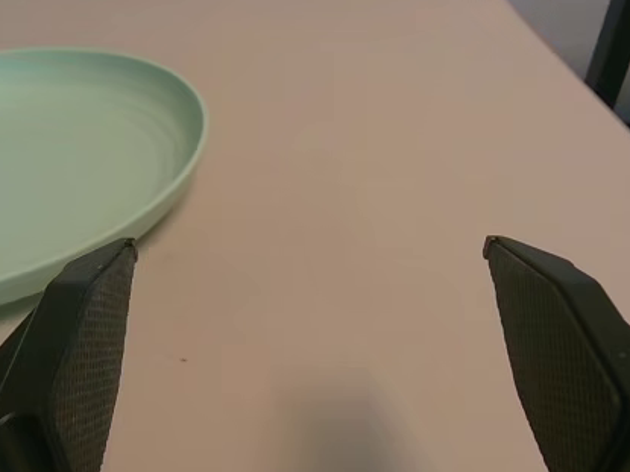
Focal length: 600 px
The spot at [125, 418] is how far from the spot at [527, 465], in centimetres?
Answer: 11.2 cm
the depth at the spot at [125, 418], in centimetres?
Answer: 16.9 cm
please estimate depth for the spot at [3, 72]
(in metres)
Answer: 0.309 m
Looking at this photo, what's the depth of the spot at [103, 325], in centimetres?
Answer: 10.0 cm
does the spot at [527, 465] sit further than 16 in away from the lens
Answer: No
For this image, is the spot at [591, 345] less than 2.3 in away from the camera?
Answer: No
